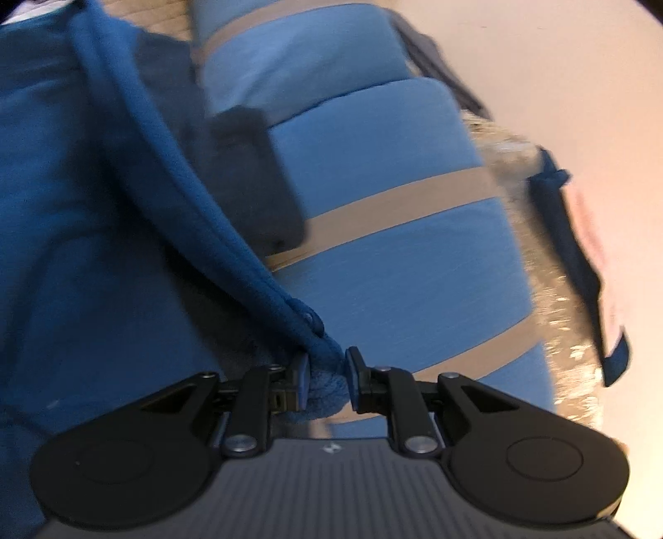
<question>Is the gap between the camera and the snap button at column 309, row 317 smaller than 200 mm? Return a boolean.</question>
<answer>true</answer>
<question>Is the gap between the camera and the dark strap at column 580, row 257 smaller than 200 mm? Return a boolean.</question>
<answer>false</answer>
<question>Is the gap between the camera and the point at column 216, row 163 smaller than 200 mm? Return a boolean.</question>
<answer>false</answer>
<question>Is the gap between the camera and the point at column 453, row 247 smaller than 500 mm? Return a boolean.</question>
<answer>true</answer>
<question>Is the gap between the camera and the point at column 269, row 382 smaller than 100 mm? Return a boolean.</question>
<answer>true</answer>
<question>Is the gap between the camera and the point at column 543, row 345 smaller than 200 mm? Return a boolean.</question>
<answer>false</answer>
